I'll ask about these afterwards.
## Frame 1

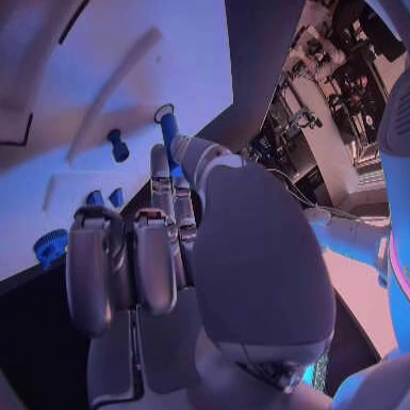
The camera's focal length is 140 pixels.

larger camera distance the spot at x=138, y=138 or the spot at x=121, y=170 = the spot at x=121, y=170
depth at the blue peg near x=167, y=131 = 12.3 centimeters
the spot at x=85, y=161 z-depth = 10.5 centimeters
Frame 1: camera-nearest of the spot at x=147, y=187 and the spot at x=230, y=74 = the spot at x=230, y=74
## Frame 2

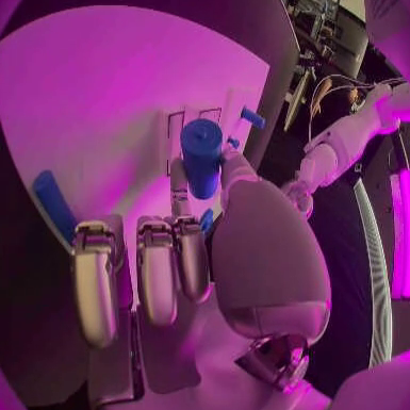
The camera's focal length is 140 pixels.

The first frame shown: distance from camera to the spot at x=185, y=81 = 11.6 centimeters
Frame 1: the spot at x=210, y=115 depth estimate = 20.5 centimeters
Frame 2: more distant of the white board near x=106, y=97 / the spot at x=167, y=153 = the spot at x=167, y=153
